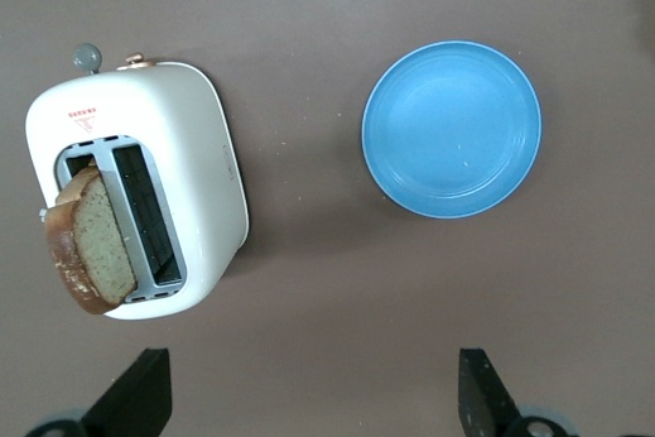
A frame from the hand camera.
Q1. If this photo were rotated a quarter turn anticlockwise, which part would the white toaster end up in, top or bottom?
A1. bottom

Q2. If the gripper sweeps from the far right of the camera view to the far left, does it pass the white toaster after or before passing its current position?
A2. after

